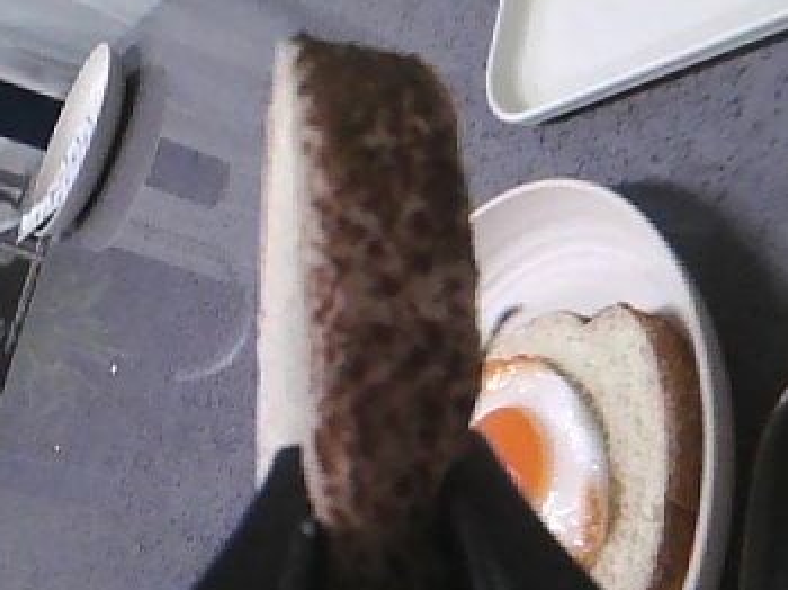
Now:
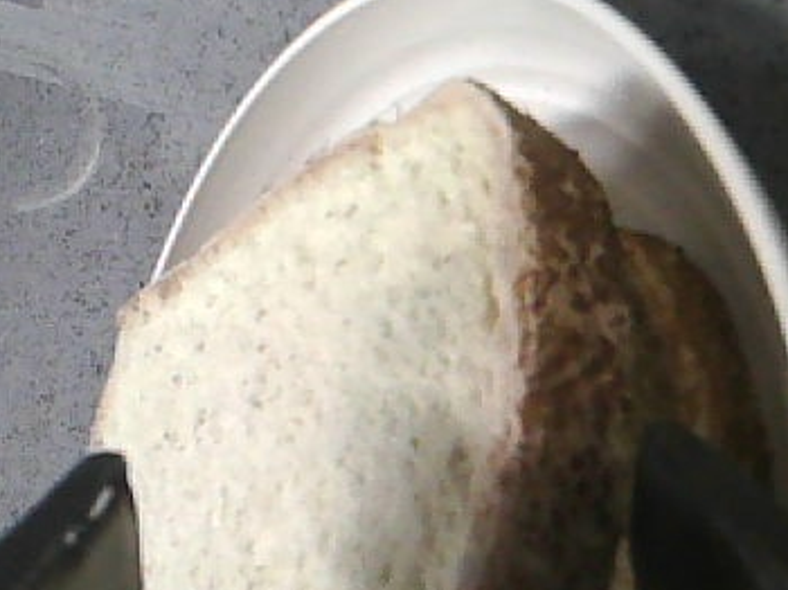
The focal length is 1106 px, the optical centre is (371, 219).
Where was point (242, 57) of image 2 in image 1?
hidden
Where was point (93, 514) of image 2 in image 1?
on the gripper
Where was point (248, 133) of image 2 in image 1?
hidden
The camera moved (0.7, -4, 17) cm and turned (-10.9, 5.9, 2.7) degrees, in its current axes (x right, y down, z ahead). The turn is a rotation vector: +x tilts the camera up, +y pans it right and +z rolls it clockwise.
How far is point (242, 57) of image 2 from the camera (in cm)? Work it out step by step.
Same point in image 1: hidden, so can't triangulate
Estimated depth: about 31.6 cm
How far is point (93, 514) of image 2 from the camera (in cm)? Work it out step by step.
Same point in image 1: it moves with the camera, so can't triangulate
Estimated depth: about 9.8 cm
